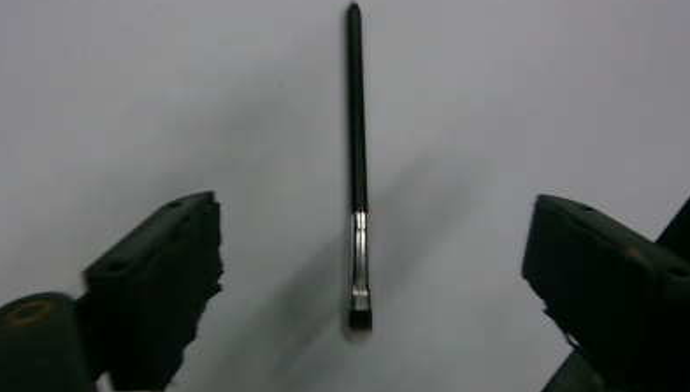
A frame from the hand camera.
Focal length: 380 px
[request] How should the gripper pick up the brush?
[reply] Grip it gently across the slim handle and keep clear of the bristles.
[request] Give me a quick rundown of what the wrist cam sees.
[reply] A slim brush with a black handle and a silver metal ferrule lies on a plain, pale grey surface, bristles towards the bottom of the view. Dark gripper parts show at the edges, and there are soft shadows on the surface.
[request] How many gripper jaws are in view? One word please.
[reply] Two
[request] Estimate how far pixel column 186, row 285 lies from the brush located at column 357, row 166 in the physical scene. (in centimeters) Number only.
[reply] 10.8
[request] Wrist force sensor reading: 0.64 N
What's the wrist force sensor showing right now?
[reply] The wrist force sensor reads 0.64 N.
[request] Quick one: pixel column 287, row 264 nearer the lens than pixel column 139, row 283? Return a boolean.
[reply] false
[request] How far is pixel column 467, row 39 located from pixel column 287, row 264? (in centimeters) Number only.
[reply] 14.4
